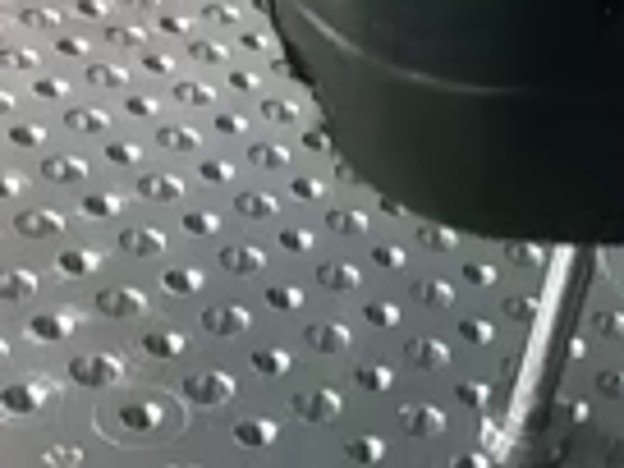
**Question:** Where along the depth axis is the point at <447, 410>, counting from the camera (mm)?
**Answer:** The camera is 270 mm from the point at <447, 410>.

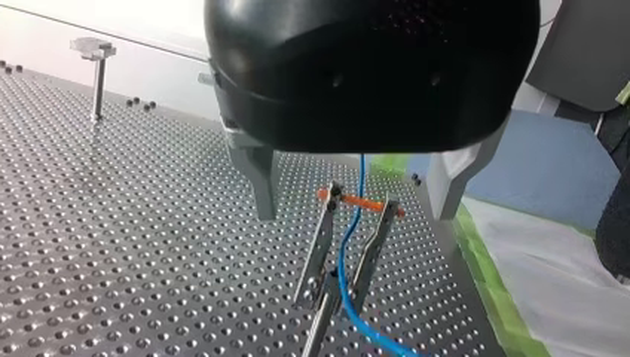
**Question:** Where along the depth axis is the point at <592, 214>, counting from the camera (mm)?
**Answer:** The camera is 980 mm from the point at <592, 214>.

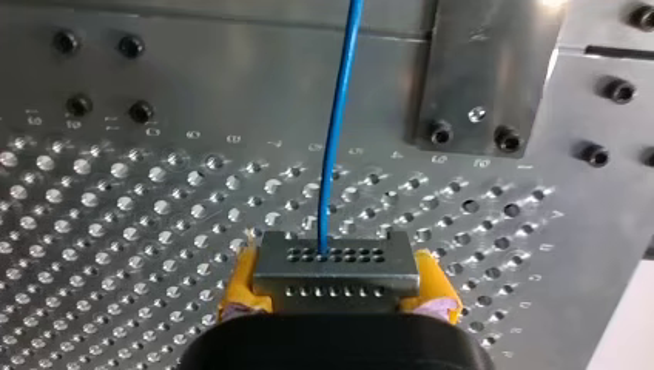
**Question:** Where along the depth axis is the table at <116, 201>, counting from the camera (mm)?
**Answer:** The camera is 252 mm from the table at <116, 201>.

